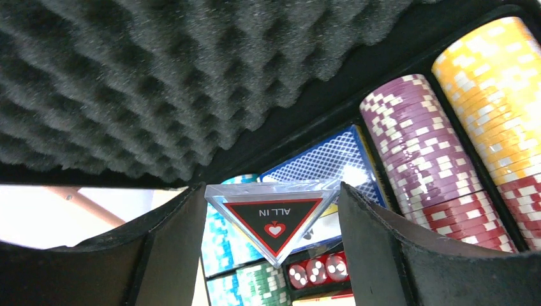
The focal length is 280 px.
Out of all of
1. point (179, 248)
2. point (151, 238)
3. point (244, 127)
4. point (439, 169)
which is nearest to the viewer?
point (151, 238)

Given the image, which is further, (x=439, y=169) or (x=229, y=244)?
(x=229, y=244)

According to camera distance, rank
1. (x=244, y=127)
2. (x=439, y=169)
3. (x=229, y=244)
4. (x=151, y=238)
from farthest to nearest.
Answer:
(x=229, y=244)
(x=244, y=127)
(x=439, y=169)
(x=151, y=238)

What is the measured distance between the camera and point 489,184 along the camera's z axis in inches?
5.14

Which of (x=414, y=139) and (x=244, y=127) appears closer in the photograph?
(x=414, y=139)

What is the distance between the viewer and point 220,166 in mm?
249

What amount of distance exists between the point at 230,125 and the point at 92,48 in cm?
10.4

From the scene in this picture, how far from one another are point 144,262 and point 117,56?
100 mm

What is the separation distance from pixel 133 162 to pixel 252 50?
15.1 cm

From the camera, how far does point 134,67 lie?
5.44 inches

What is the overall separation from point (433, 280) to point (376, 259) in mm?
33

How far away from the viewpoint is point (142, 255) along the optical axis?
7.2cm

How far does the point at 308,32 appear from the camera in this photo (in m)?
0.144

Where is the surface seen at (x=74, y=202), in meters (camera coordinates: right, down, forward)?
(-0.192, 0.044, 0.261)

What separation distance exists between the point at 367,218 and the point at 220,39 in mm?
106

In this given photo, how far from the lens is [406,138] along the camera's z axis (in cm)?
14.0

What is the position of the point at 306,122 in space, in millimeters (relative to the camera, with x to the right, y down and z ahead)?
(21, -24, 192)

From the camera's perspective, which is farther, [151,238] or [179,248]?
[179,248]

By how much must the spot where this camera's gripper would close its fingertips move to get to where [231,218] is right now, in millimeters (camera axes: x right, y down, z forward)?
(-22, 7, 0)

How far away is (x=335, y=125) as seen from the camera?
18.4 cm

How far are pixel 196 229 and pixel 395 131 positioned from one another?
10.9 cm

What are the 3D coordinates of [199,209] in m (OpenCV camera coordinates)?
(-0.034, 0.024, 0.125)

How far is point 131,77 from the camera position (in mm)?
142

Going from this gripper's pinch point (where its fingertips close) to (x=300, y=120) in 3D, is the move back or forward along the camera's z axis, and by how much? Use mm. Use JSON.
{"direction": "forward", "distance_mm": 46}

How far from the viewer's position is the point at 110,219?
29.2cm

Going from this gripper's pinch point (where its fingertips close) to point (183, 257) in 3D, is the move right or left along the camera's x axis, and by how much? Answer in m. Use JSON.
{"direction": "left", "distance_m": 0.032}

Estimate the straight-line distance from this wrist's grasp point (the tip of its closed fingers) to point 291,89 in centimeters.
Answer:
7.9
